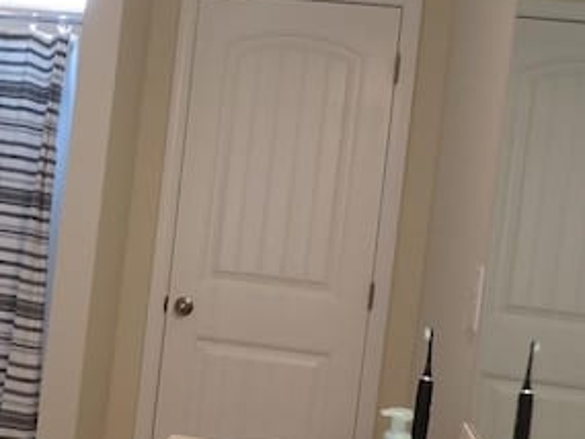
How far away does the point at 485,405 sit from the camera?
137cm

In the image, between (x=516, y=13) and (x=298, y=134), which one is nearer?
(x=516, y=13)

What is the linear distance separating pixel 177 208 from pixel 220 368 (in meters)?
0.59

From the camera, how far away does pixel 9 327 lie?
2.33m

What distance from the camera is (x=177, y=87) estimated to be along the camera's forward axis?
2.63 meters

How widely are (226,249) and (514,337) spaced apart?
151 cm

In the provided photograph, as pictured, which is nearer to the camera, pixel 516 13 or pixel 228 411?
pixel 516 13

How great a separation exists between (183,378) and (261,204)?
68 centimetres

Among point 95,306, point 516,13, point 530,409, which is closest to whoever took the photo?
point 530,409

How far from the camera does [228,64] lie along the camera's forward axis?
2652 millimetres

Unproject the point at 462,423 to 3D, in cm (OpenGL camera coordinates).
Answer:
(35, -43, -161)

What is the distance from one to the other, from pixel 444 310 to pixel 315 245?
701mm

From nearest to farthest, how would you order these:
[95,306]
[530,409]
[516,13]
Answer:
[530,409] → [516,13] → [95,306]

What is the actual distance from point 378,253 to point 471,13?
852 millimetres

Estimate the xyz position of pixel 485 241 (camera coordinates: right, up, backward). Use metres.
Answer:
(0.38, -0.04, -1.56)

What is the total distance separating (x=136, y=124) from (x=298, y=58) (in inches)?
24.3

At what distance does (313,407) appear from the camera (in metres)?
2.66

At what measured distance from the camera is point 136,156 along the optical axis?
2647 mm

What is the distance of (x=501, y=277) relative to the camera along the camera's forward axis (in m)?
1.38

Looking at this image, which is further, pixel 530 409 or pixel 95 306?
pixel 95 306

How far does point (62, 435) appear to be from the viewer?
89.8 inches

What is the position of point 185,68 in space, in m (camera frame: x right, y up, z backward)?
(-0.38, 0.53, -2.63)

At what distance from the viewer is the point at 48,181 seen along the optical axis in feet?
7.72
